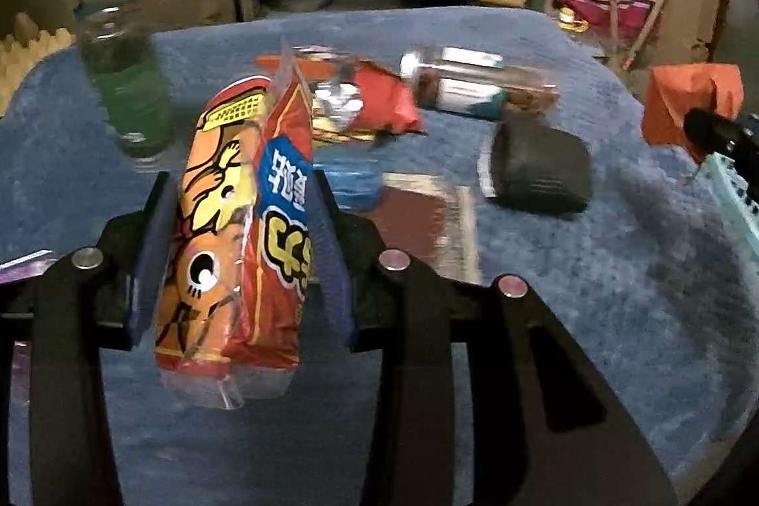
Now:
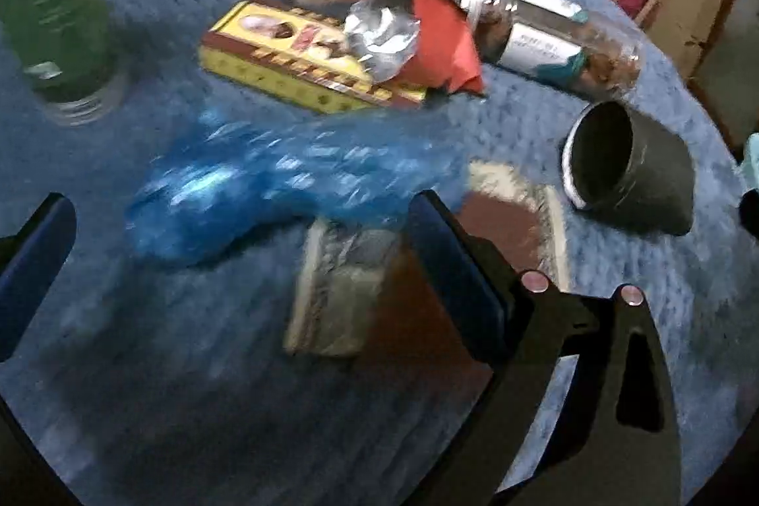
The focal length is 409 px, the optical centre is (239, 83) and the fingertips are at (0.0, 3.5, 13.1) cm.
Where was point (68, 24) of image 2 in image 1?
[150, 110]
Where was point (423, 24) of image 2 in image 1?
[365, 92]
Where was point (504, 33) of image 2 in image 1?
[436, 87]
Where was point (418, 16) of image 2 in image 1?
[361, 88]
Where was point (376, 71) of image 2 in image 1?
[338, 125]
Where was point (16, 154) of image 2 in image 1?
[114, 191]
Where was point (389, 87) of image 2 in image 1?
[347, 134]
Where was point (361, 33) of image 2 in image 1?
[331, 101]
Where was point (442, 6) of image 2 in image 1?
[381, 77]
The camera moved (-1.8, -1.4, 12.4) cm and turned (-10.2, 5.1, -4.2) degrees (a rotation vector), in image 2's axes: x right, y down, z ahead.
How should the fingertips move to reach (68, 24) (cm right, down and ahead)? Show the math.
In image 1: (150, 110)
Lens distortion: too large to triangulate
Estimated depth: about 16.6 cm
Right of the camera: about -7.5 cm
Down from the camera: about -2.6 cm
From the fingertips = (right, down, depth) - fingertips = (-7.5, -2.6, 16.6) - (0.0, 3.5, 13.1) = (-7.5, -6.1, 3.5) cm
Is that point where the fingertips would close? no
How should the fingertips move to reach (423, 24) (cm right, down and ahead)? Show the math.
In image 1: (365, 92)
Lens distortion: too large to triangulate
Estimated depth: about 17.0 cm
Right of the camera: about 8.3 cm
Down from the camera: about -2.7 cm
From the fingertips = (right, down, depth) - fingertips = (8.3, -2.7, 17.0) - (0.0, 3.5, 13.1) = (8.3, -6.2, 3.9) cm
Is that point where the fingertips would close? no
